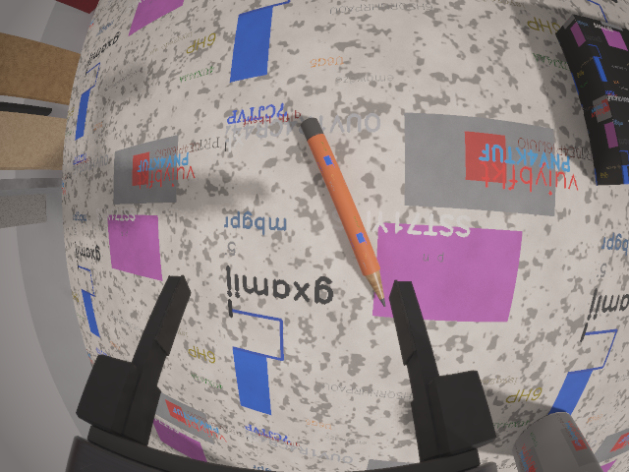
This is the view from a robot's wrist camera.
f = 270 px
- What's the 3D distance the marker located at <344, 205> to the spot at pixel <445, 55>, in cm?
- Somewhere around 13.9cm.
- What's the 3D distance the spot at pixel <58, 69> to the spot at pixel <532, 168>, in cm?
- Somewhere around 169.1cm.
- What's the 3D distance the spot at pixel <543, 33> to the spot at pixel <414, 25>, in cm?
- Somewhere around 11.8cm.
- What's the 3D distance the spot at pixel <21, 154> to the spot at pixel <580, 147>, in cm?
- Somewhere around 148.6cm.
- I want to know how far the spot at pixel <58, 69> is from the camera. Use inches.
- The spot at pixel <58, 69> sits about 28.1in away.
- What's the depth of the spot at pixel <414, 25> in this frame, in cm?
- Estimated at 15.7cm.
